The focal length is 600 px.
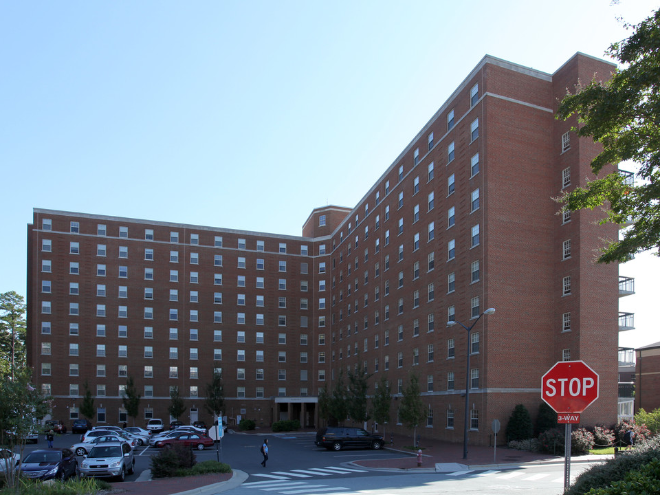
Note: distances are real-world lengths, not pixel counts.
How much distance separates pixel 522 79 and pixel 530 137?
14.9ft

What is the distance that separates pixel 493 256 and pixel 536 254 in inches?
137

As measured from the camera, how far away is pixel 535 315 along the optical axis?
42.6 metres

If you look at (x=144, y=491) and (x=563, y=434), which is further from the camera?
(x=563, y=434)

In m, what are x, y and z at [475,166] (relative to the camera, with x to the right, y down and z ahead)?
(10.91, -6.06, 45.14)

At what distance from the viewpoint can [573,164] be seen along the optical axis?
42.4m

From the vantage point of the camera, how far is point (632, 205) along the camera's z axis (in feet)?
59.4

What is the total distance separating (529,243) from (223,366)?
48.9 m

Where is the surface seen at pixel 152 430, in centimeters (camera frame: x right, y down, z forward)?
(-1934, 1993, 6530)

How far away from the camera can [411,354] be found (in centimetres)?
5434

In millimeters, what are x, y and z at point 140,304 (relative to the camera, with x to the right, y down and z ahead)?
(-24567, 7447, 77839)

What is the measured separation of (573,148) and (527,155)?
3.16m

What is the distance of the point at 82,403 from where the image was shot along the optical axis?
238 feet

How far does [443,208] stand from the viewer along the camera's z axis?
5013 cm

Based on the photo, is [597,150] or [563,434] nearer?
[563,434]

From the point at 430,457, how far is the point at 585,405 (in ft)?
86.1

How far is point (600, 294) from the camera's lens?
40.7 meters

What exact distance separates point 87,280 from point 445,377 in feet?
164

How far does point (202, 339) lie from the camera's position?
79.6m

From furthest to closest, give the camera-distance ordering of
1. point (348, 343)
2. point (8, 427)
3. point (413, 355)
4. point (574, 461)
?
point (348, 343) > point (413, 355) > point (574, 461) > point (8, 427)

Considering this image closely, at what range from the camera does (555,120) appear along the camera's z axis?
45.6 metres

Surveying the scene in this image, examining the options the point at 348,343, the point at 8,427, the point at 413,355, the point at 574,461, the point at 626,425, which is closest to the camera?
the point at 8,427

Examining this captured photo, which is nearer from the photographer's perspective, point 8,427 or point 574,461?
point 8,427
